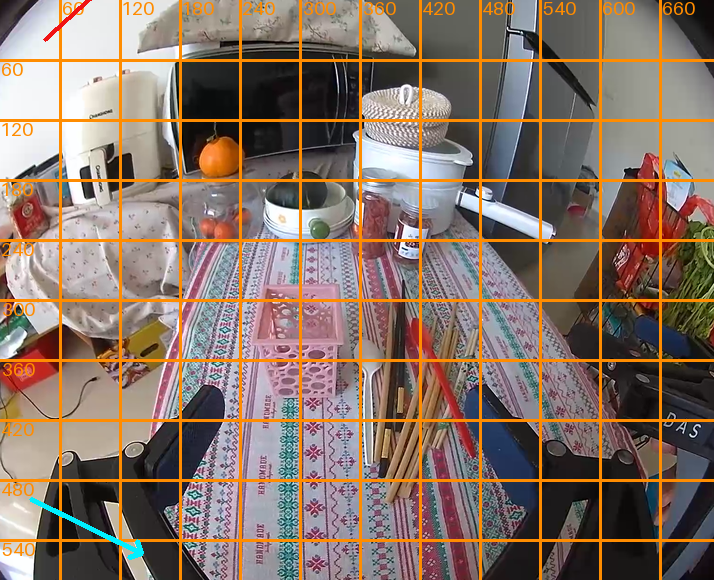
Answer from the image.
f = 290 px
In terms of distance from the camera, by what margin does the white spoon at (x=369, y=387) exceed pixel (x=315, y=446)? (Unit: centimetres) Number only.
5.6

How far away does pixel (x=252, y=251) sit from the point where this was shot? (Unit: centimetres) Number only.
48.2

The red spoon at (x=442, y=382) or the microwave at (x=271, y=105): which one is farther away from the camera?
microwave

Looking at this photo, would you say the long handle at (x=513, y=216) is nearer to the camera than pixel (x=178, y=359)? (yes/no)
No

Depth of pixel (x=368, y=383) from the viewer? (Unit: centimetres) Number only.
30.8

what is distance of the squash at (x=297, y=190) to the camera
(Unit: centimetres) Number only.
46.7

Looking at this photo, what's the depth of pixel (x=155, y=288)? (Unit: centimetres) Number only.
55.6

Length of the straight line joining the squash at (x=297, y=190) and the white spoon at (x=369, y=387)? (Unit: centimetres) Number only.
34.1

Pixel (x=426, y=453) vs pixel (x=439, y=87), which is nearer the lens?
pixel (x=426, y=453)

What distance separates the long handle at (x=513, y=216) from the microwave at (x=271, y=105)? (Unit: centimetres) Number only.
53.3

